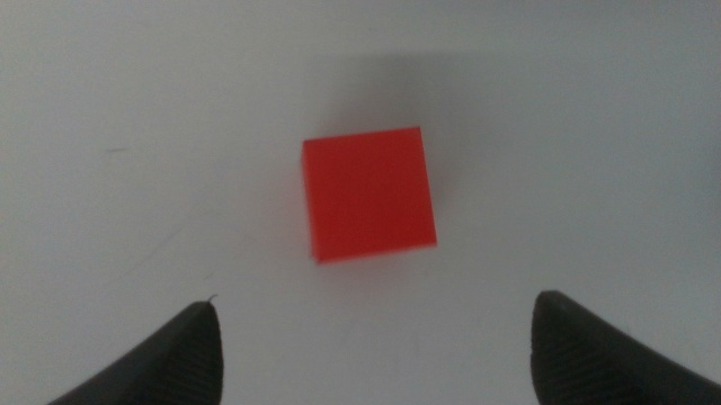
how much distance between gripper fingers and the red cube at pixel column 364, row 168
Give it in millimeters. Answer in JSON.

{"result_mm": 102}

